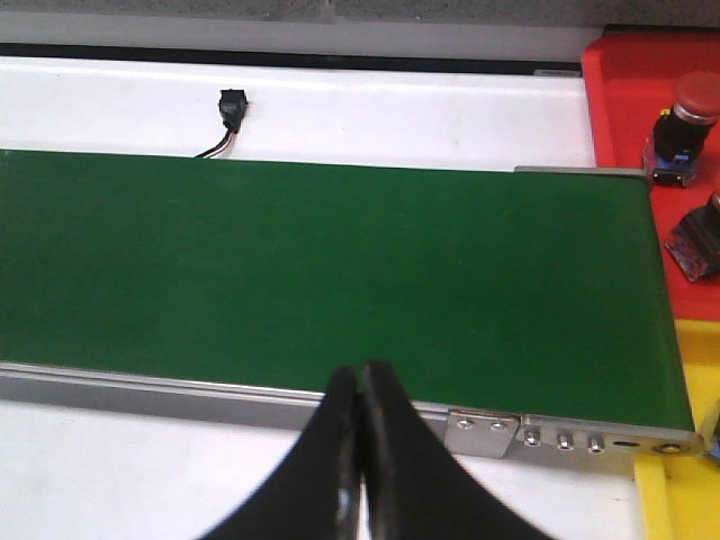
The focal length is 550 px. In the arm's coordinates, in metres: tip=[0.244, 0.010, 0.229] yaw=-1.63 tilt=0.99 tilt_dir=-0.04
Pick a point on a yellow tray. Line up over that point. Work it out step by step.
Yellow tray: at (678, 488)
Going straight down, the gripper lands at: (383, 538)
Offset right in the picture ≈ 0.158 m
Offset up in the picture ≈ 0.030 m
Picture right, in the arm's axes = (cos(yaw), sin(yaw)) = (cos(-1.63), sin(-1.63)) = (-0.059, -0.998)
Picture up, in the arm's axes = (-sin(yaw), cos(yaw)) = (0.998, -0.059)
Move = offset right × picture right + offset up × picture up = 0.158 × (-0.059, -0.998) + 0.030 × (0.998, -0.059) = (0.021, -0.159) m
Target = tip + move = (0.244, 0.010) + (0.021, -0.159) = (0.265, -0.149) m
Distance to move = √(0.021² + (-0.159)²) = 0.160 m
Already lined up (within 0.02 m)? 0.160 ≥ 0.02, so no
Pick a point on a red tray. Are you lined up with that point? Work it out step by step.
Red tray: at (631, 70)
Going straight down, the gripper lands at: (383, 538)
Offset right in the picture ≈ 0.218 m
Offset up in the picture ≈ 0.348 m
Picture right, in the arm's axes = (cos(yaw), sin(yaw)) = (cos(-1.63), sin(-1.63)) = (-0.059, -0.998)
Picture up, in the arm's axes = (-sin(yaw), cos(yaw)) = (0.998, -0.059)
Move = offset right × picture right + offset up × picture up = 0.218 × (-0.059, -0.998) + 0.348 × (0.998, -0.059) = (0.334, -0.238) m
Target = tip + move = (0.244, 0.010) + (0.334, -0.238) = (0.578, -0.228) m
Distance to move = √(0.334² + (-0.238)²) = 0.410 m
Lined up (within 0.02 m)? 0.410 ≥ 0.02, so no
